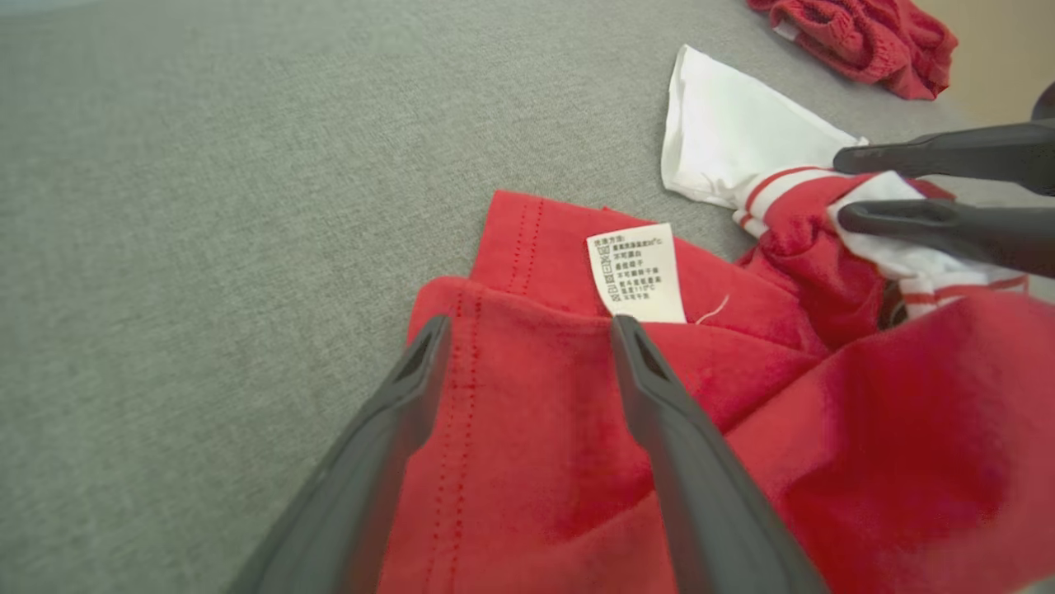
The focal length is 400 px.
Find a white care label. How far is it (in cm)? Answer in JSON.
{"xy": [631, 252], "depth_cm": 11.5}
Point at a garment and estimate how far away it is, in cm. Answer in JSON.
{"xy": [874, 38], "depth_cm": 24.5}
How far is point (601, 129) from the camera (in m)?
0.173
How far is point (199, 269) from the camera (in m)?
0.107
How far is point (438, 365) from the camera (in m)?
0.088
